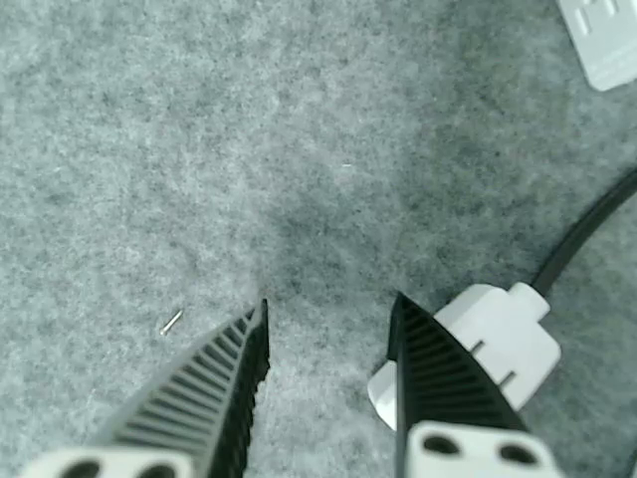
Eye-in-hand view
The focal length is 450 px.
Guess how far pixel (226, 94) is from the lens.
Approximately 13.5 centimetres
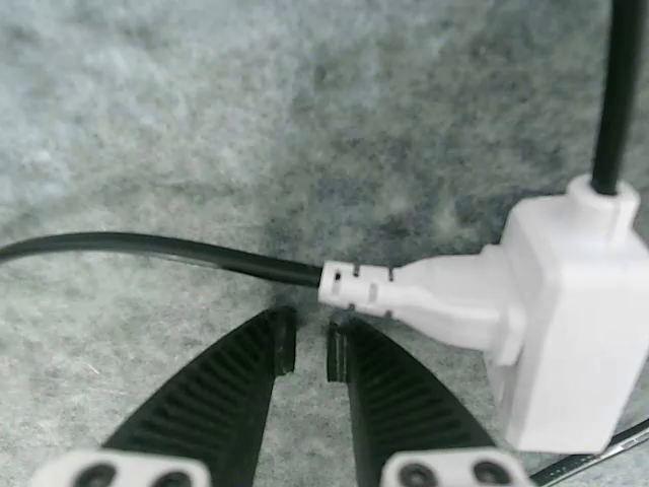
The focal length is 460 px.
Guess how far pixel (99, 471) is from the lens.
Approximately 7.1 centimetres
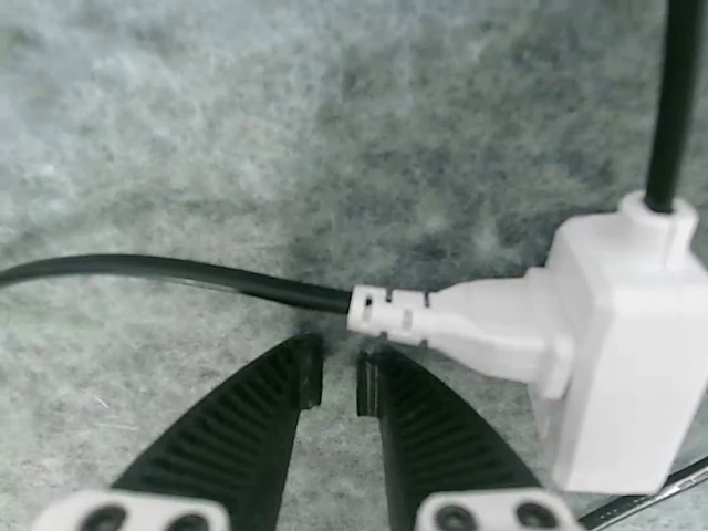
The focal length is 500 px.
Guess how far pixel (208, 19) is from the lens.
Approximately 7.9 centimetres
